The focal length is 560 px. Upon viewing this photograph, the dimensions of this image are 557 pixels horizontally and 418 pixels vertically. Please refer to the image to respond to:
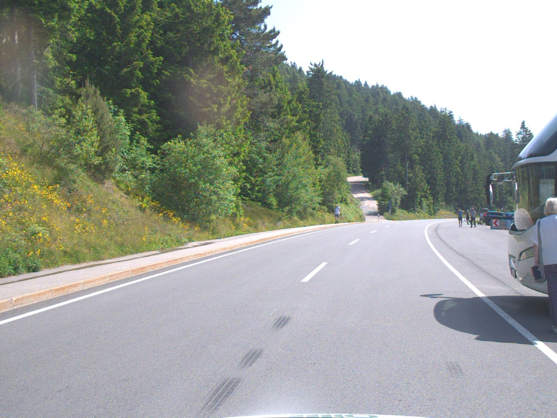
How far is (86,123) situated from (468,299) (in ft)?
51.3

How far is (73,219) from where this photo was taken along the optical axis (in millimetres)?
17693

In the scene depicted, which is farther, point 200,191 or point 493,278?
point 200,191

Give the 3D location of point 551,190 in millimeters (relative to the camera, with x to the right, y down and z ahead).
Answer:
(3903, -251, 7868)

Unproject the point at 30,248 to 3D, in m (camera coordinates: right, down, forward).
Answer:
(-5.66, 0.87, 13.10)

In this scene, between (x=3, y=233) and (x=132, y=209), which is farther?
(x=132, y=209)

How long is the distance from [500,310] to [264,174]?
1436 inches

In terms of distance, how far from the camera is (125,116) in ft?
102

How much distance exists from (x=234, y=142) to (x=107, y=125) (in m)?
11.5

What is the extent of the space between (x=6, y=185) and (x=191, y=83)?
708 inches

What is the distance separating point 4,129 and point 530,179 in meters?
17.6

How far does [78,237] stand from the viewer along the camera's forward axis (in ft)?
53.3

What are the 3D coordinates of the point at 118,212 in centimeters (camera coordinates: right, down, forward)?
(-590, 12, 2107)

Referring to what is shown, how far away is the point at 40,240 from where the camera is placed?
13733mm

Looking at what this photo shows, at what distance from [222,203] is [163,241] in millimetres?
7586

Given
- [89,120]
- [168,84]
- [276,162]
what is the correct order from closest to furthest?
[89,120]
[168,84]
[276,162]

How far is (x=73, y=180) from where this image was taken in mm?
19792

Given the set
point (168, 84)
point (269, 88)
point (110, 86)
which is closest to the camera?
point (110, 86)

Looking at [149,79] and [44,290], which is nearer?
[44,290]

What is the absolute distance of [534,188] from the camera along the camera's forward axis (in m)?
10.2

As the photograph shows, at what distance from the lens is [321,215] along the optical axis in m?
56.9

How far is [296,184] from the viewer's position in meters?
45.4

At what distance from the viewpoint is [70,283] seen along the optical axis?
1032 centimetres
